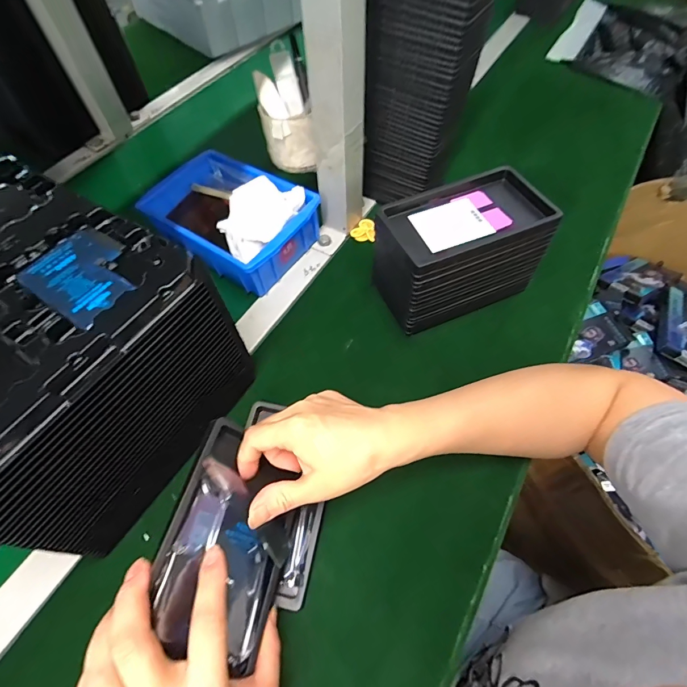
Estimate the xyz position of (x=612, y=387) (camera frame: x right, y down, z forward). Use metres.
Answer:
(0.218, 0.036, 0.316)

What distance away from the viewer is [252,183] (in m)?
0.49

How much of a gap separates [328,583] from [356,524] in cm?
5.0

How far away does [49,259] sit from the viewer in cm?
29.9

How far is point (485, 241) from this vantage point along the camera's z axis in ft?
1.23

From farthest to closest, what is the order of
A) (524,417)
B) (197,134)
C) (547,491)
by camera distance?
(197,134), (547,491), (524,417)

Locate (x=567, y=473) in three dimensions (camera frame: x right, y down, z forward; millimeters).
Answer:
(264, 154, 459)

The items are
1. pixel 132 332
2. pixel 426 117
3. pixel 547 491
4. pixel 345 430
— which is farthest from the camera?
pixel 547 491

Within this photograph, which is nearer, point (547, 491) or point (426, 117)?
point (426, 117)

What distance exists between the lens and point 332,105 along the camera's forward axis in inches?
15.25

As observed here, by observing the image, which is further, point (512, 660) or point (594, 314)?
point (594, 314)

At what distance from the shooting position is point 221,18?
2.599 ft

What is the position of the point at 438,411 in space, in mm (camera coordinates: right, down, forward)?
(76, 55, 314)

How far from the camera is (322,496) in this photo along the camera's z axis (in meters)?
0.28

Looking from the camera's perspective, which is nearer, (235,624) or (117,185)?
(235,624)

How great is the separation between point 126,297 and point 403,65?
0.37 meters

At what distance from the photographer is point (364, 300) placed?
46.2cm

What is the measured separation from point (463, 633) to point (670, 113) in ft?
3.21

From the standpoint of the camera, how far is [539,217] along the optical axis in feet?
1.30

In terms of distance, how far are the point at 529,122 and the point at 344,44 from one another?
74.2 centimetres

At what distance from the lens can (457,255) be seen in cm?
37.1

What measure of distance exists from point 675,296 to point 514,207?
0.55m

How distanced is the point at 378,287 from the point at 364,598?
312 millimetres
